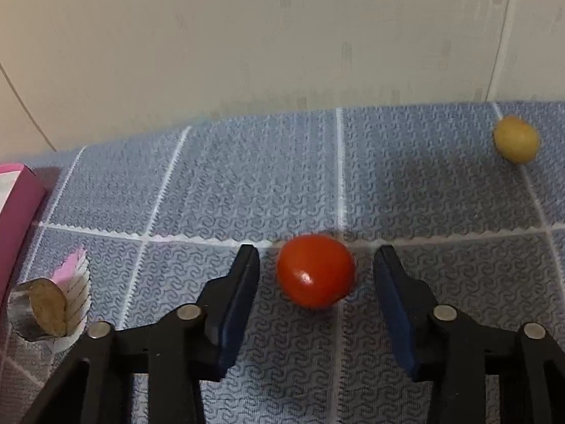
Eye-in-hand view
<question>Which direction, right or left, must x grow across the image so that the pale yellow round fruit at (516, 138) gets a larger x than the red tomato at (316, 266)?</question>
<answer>Right</answer>
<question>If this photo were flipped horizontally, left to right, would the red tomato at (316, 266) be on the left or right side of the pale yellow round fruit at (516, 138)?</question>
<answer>Right</answer>
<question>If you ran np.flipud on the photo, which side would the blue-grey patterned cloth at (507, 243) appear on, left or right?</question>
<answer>Right</answer>
